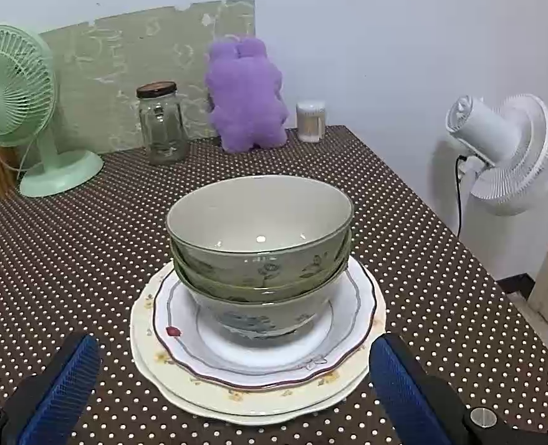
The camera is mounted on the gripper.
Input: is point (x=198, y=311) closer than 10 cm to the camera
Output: No
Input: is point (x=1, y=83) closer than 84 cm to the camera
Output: Yes
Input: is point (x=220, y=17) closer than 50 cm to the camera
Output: No
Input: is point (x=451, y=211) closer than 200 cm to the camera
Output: Yes
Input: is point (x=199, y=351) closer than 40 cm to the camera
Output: Yes
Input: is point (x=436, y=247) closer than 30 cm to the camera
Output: No
